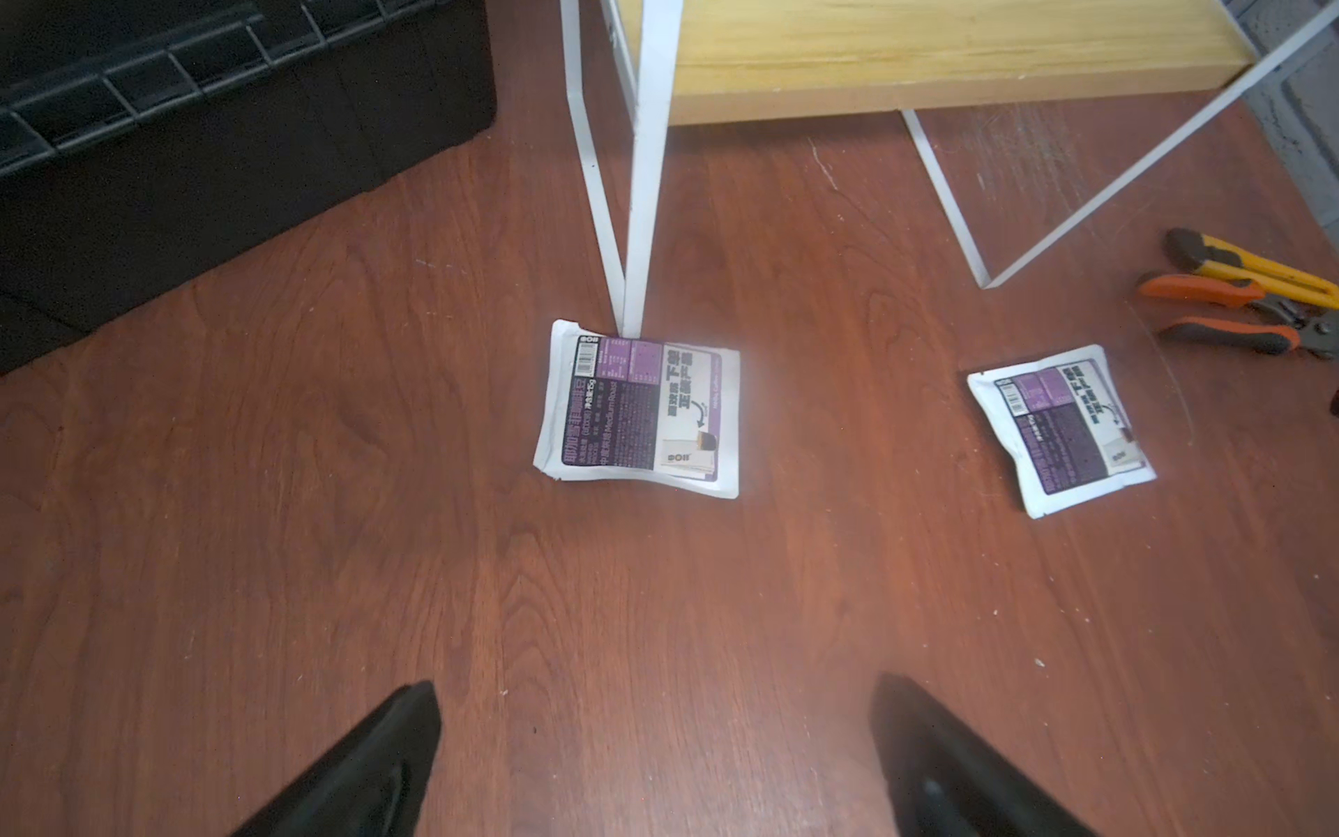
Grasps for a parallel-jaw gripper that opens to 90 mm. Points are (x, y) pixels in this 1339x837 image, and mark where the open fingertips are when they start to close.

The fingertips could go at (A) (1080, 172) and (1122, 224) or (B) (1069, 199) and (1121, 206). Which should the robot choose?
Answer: A

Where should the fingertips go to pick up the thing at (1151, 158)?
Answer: [[1074, 183], [1114, 225]]

